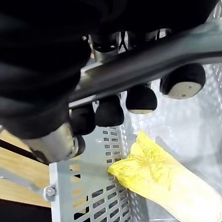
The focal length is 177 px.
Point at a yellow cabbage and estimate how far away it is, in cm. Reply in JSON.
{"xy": [170, 184], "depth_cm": 28.8}
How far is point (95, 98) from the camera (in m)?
0.093
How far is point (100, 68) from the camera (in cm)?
8.3
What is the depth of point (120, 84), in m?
0.084
